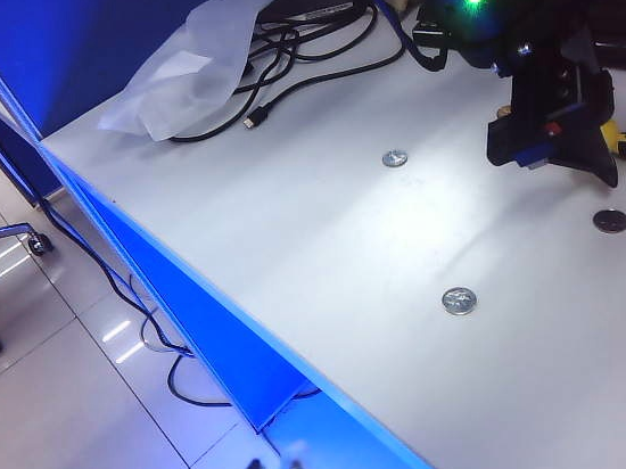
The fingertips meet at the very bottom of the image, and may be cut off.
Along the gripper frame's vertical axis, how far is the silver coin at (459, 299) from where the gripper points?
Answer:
down: 8.9cm
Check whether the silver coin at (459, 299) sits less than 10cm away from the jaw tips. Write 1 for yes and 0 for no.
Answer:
0
